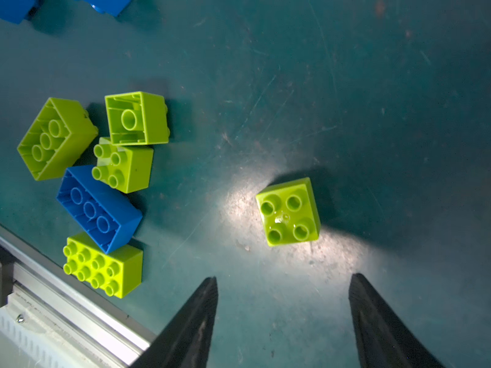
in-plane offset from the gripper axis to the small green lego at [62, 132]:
left: 6.5 inches, up: 1.5 inches
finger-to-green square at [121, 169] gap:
5.3 inches
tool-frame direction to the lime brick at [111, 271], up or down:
down
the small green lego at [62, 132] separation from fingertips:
7.7 inches
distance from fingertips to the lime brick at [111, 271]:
6.0 inches
